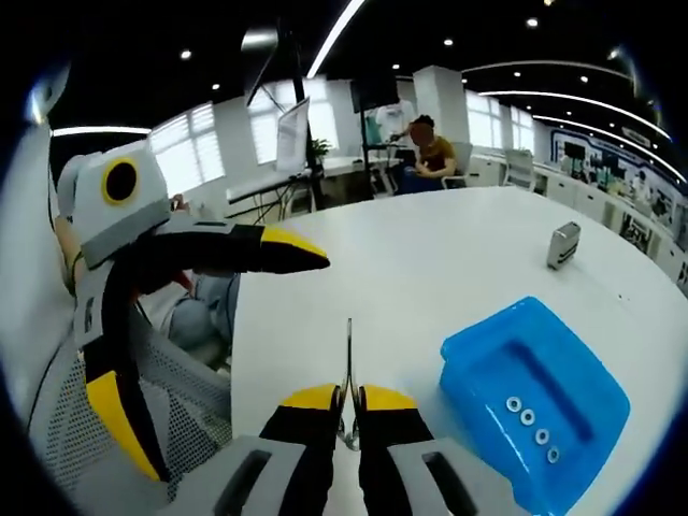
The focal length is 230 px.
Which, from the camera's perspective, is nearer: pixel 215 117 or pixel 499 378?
pixel 499 378

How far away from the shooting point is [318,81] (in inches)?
118.36

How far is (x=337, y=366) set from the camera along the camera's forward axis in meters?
0.209

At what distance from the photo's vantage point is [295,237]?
14.4 cm

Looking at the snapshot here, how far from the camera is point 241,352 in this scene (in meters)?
0.232

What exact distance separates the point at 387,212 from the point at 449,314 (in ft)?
1.258

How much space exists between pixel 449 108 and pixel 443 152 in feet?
7.241

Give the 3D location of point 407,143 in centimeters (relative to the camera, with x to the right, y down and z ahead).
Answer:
(63.5, -137.7, 204.2)

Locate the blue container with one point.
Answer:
(533,414)

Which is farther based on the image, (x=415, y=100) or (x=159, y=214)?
(x=415, y=100)

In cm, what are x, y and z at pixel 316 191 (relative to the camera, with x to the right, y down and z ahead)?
(-11.6, -31.3, 81.5)

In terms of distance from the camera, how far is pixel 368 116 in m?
1.498

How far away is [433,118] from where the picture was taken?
9.417 ft

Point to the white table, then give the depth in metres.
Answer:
[430,258], 0.353 metres

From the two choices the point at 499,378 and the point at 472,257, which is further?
the point at 472,257

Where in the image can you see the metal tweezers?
[348, 355]

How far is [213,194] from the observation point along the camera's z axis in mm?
3527

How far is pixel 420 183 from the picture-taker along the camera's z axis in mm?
1706

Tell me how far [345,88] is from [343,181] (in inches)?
97.28

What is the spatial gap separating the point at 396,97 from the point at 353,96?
51.6cm
